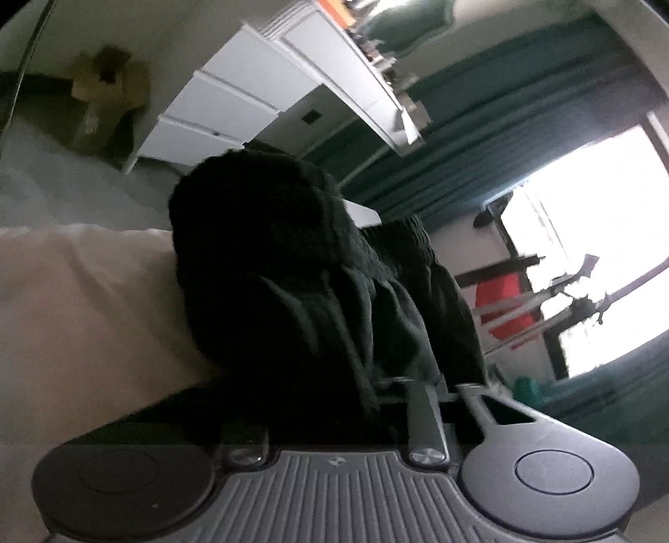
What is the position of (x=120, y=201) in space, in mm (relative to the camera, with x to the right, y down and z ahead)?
(-729, -297, 813)

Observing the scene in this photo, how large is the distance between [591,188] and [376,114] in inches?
60.69

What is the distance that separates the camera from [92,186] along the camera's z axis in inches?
28.58

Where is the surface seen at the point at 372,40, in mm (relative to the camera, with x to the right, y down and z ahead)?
(155, -1233, 1165)

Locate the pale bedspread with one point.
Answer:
(84, 301)

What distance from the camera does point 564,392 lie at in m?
1.42

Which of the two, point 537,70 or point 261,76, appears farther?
point 537,70

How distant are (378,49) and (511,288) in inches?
52.57

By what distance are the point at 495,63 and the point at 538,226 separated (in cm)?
112.9

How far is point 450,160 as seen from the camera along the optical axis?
1.66 meters

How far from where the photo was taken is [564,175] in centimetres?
157.0

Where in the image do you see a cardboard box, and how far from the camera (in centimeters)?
[104, 109], 63.3 centimeters

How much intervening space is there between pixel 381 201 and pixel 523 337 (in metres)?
1.17

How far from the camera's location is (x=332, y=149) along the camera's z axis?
6.111ft

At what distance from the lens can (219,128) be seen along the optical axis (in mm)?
883

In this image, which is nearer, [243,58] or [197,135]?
[243,58]

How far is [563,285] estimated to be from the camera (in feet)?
3.38

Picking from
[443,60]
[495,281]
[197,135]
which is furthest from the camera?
[443,60]

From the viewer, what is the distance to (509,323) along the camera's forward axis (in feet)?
4.08

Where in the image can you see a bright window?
(586, 250)
